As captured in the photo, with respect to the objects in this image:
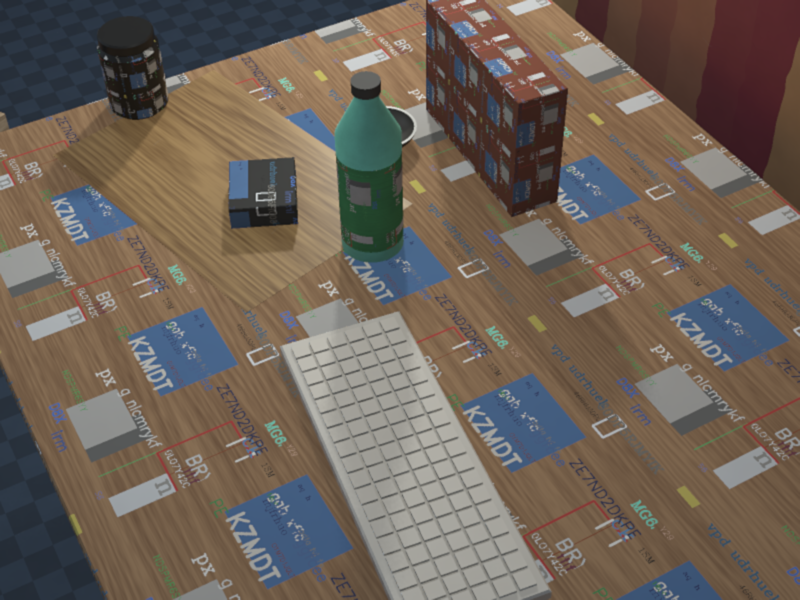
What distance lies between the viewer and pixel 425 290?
1.356 meters

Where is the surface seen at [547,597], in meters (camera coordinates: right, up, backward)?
(0.126, -0.255, -1.089)

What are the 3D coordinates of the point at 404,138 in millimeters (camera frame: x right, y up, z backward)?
(5, 194, -1528)

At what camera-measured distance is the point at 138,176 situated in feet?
4.905

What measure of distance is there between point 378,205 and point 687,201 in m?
0.370

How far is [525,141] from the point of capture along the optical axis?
4.467 feet

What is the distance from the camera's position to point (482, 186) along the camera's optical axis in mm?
1472

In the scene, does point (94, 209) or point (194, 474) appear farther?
point (94, 209)

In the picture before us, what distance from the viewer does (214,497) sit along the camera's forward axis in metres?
1.173

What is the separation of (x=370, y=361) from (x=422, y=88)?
0.478 m

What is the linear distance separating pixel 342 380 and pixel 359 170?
21.7 centimetres

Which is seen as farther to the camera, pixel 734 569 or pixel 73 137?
pixel 73 137

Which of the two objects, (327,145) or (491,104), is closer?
(491,104)

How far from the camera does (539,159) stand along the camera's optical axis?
1.390 m

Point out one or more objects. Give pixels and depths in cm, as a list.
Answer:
- keyboard (409, 468): 117.5 cm
- bottle (369, 174): 129.7 cm

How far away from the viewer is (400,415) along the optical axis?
1.216 meters

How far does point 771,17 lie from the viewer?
1453 millimetres

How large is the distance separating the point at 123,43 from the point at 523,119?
0.495m
